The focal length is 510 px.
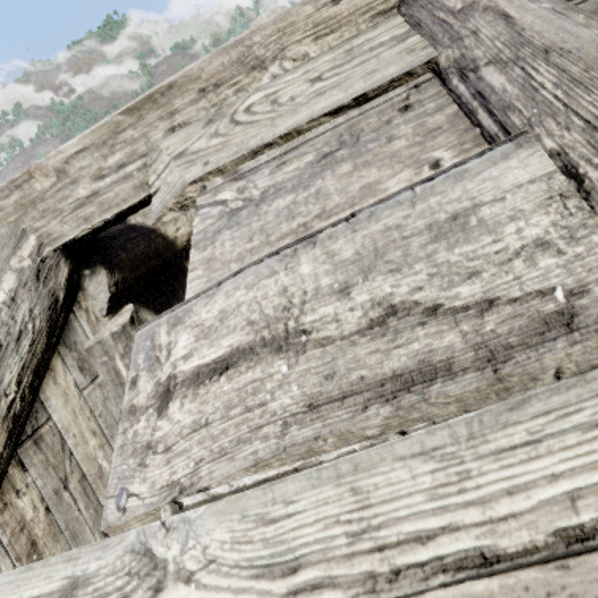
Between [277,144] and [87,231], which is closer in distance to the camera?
[277,144]

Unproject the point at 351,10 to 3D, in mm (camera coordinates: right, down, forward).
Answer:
(220, -1199, 1984)

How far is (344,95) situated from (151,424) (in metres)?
1.22

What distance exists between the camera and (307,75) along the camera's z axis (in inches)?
78.0

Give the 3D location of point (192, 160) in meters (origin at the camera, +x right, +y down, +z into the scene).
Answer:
(-0.43, -0.56, 1.99)

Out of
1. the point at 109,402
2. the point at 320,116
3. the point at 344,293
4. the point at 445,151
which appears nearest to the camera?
the point at 344,293

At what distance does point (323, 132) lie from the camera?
1.70 metres

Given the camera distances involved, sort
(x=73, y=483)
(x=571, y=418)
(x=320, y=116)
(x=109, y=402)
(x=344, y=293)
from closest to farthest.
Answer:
(x=571, y=418) → (x=344, y=293) → (x=320, y=116) → (x=73, y=483) → (x=109, y=402)

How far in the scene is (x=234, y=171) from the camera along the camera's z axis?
1831 millimetres

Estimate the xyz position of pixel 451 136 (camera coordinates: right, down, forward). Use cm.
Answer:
(42, -45, 135)

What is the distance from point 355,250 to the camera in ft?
3.90

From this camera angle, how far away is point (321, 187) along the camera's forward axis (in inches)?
59.0

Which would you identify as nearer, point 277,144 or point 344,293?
point 344,293

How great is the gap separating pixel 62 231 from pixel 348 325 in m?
2.04

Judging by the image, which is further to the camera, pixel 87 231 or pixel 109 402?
pixel 109 402

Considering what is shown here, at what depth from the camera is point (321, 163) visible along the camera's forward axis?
1.58m

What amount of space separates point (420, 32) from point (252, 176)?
794 mm

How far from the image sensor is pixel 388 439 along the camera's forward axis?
0.92 m

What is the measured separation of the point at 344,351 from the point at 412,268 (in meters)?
0.23

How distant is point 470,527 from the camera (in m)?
0.74

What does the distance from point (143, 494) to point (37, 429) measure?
1.42m

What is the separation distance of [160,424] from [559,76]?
1211 millimetres

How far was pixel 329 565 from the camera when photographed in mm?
814
